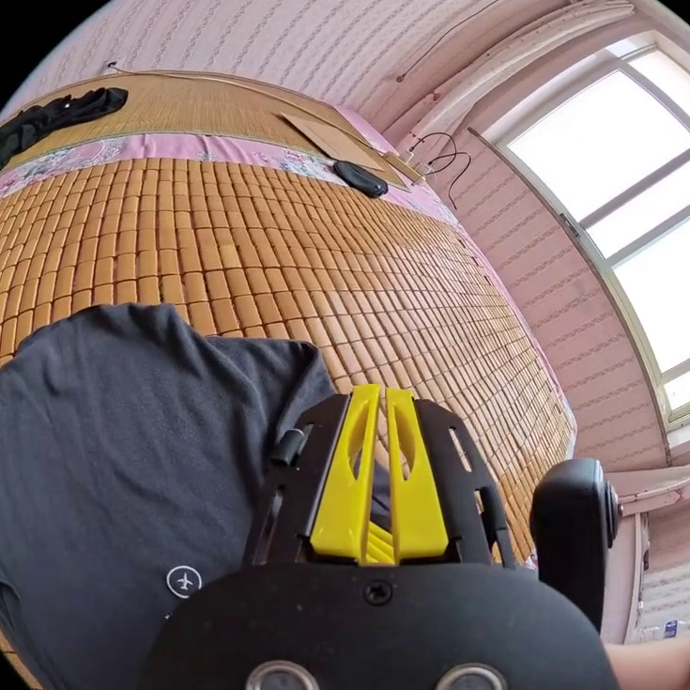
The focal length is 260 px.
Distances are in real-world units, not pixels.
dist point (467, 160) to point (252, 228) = 190.5 cm.
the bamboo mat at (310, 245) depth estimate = 42.9 cm.
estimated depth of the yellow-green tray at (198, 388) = Yellow-green tray not found.
